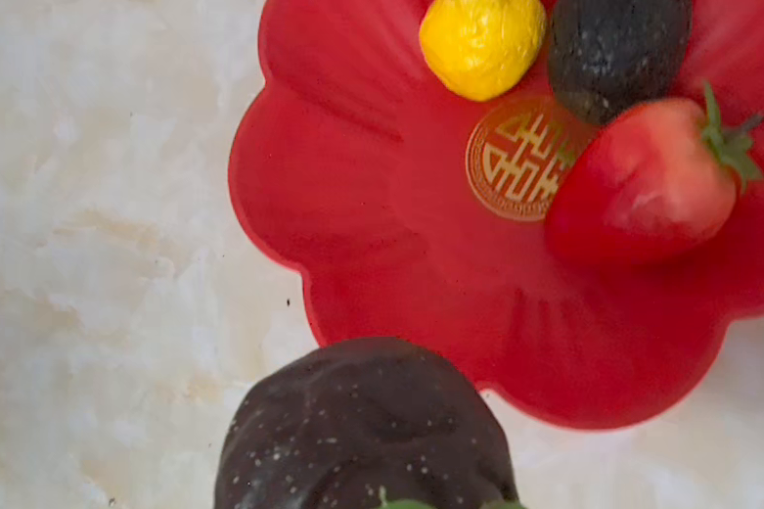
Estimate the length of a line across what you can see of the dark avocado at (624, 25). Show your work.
Actual size ~ 5.5 cm
Opposite edges: (553, 10), (688, 39)
Size in the image = sqrt((688 - 553)**2 + (39 - 10)**2) = 138 px
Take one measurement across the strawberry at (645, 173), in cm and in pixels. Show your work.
Actual size ~ 5.8 cm
Opposite edges: (599, 134), (715, 234)
Size in the image = sqrt((715 - 599)**2 + (234 - 134)**2) = 153 px
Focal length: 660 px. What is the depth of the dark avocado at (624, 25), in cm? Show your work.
Depth = focal length * actual size / size in the image = 660 * 5.5 / 138 = 26.3 cm
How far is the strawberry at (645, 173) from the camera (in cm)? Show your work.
Depth = focal length * actual size / size in the image = 660 * 5.8 / 153 = 25.0 cm
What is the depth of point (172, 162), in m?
0.35
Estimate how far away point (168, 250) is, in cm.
33.8
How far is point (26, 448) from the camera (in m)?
0.33
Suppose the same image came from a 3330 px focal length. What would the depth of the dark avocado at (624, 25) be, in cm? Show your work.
Depth = focal length * actual size / size in the image = 3330 * 5.5 / 138 = 132.7 cm
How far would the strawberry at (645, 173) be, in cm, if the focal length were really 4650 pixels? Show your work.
Depth = focal length * actual size / size in the image = 4650 * 5.8 / 153 = 176.3 cm
